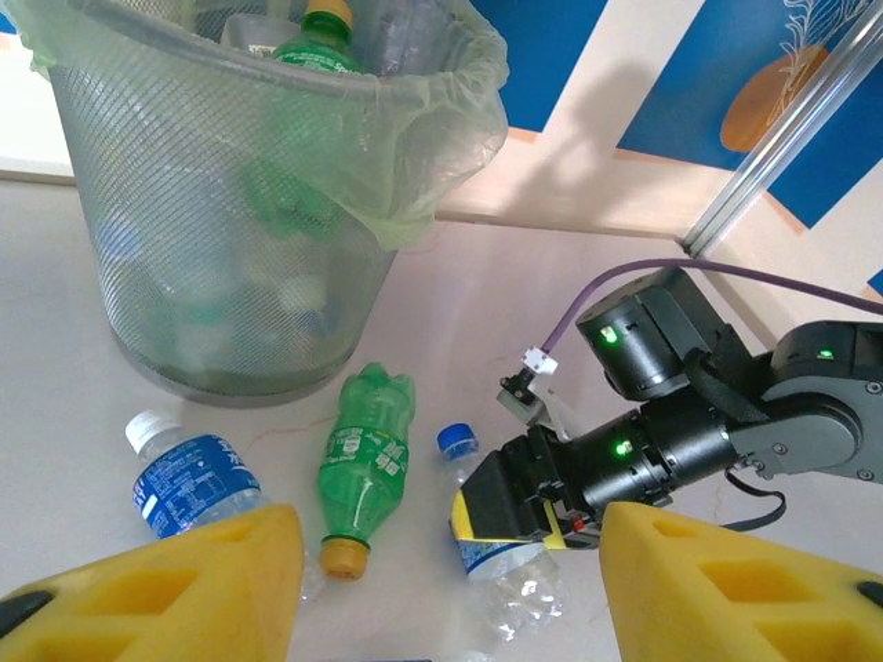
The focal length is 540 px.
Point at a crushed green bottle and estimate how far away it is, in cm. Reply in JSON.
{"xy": [363, 472], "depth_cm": 36.4}
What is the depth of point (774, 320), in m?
0.836
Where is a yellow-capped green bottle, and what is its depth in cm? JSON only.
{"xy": [320, 47], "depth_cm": 32.2}
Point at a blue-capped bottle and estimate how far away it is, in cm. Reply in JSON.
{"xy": [516, 582], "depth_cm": 37.5}
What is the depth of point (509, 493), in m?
0.347
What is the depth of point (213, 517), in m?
0.315
